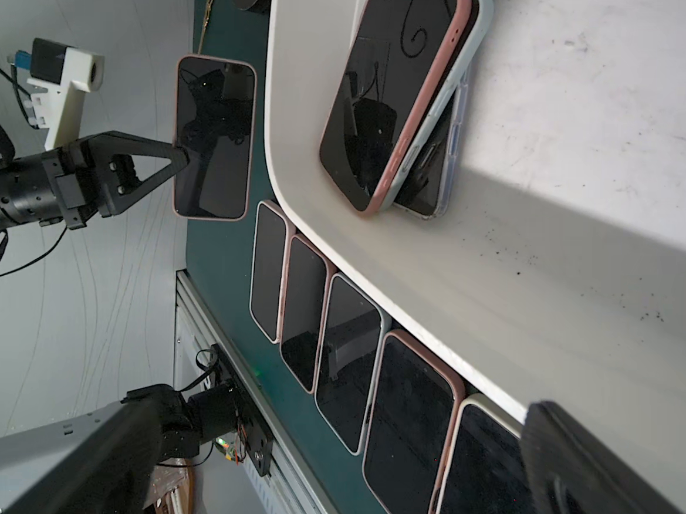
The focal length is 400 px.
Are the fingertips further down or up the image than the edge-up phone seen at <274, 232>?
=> Down
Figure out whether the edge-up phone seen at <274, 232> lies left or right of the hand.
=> Left
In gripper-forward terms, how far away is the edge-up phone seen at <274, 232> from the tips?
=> 13.0 in
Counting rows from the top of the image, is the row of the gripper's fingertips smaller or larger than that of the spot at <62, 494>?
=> Smaller
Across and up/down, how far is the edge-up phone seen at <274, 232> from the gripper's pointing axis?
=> Left by 2.6 in, then down by 5.5 in
